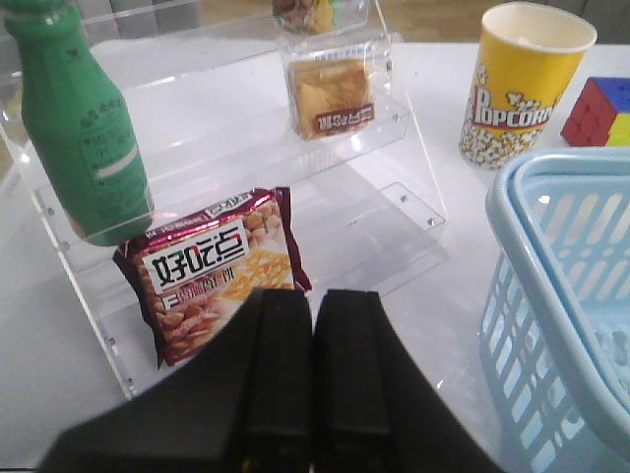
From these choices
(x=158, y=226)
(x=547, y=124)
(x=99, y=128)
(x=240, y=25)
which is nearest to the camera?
(x=99, y=128)

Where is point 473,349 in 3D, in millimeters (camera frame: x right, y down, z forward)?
(145, 123, 445)

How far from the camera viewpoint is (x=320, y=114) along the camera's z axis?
45.7cm

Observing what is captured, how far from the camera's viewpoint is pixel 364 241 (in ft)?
1.758

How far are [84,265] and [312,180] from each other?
0.303 metres

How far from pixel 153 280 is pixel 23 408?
0.165 meters

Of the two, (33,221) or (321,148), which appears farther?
(33,221)

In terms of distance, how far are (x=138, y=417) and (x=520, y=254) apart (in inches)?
10.38

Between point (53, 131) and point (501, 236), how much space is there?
11.46 inches

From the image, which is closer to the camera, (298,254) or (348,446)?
(348,446)

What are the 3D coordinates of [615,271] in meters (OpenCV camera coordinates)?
(0.264, 0.050, 0.428)

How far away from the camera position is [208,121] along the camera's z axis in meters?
0.689

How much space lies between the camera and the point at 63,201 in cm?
35.6

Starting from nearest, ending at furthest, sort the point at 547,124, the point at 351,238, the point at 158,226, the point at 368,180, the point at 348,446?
the point at 348,446 < the point at 158,226 < the point at 351,238 < the point at 368,180 < the point at 547,124

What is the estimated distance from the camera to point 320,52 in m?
0.433

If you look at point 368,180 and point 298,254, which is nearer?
point 298,254

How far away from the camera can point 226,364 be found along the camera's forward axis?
0.269ft

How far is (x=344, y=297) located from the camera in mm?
111

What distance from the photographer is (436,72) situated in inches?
31.90

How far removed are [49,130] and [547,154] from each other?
336 millimetres

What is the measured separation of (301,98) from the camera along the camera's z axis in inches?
17.57

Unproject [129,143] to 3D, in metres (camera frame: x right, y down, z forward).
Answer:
(-0.133, -0.051, 0.346)

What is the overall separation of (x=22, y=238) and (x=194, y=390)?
537 mm
